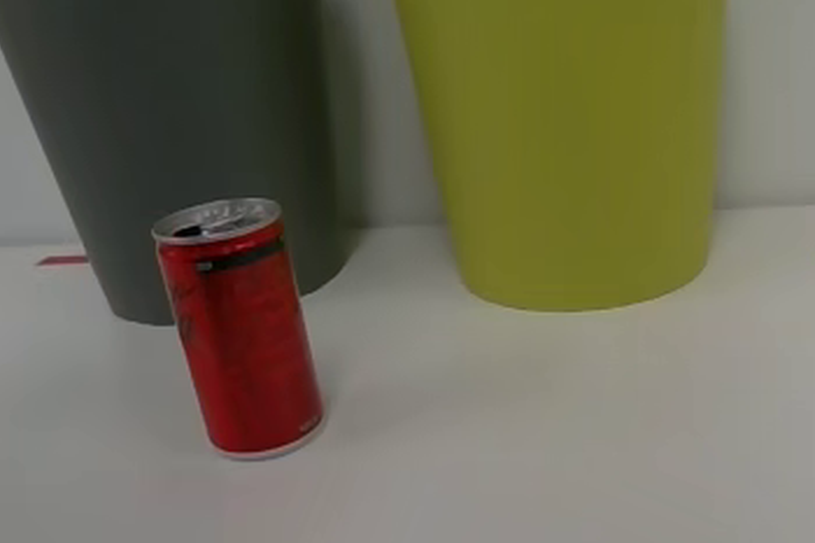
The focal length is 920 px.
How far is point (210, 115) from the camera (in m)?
0.50
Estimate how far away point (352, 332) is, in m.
0.52
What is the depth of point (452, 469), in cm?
38.4
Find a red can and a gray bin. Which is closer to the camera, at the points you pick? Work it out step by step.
Red can: pixel (243, 327), depth ≈ 37.4 cm
Gray bin: pixel (182, 101), depth ≈ 49.5 cm
Compare the depths: 37.4 < 49.5
Closer: red can
